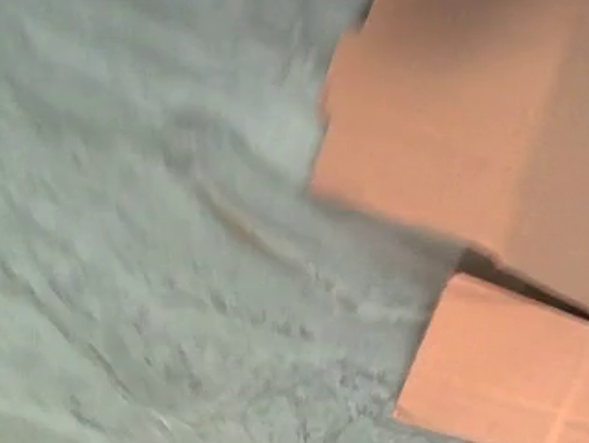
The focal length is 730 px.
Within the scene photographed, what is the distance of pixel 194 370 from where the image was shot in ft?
0.45

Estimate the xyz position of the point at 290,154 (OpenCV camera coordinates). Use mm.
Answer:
(0, -13, 147)

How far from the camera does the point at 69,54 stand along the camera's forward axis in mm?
132

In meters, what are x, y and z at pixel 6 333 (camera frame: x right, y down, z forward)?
(-0.047, 0.019, 0.126)

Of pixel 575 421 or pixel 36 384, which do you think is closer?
pixel 36 384

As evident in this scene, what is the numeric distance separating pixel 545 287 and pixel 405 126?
0.153 feet

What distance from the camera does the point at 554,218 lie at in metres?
0.15

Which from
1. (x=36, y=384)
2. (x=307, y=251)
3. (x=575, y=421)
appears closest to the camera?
(x=36, y=384)

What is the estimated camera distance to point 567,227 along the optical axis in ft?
0.51

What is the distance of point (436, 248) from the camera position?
6.30 inches

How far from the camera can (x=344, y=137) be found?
0.490 ft

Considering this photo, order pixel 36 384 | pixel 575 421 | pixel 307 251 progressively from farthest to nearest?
pixel 575 421 → pixel 307 251 → pixel 36 384

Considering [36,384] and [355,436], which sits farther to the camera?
[355,436]

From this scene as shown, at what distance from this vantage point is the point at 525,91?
0.15m

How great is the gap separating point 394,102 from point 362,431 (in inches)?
2.73

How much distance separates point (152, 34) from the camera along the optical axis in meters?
0.14

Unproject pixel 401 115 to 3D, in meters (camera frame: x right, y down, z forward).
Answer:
(0.022, -0.022, 0.150)

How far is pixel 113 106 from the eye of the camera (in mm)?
134

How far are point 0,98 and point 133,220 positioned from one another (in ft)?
0.09

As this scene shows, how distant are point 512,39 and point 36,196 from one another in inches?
3.78

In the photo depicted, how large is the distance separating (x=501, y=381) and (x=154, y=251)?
0.276 ft

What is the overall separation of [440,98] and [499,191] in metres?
0.02

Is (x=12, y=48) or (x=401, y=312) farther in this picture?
(x=401, y=312)
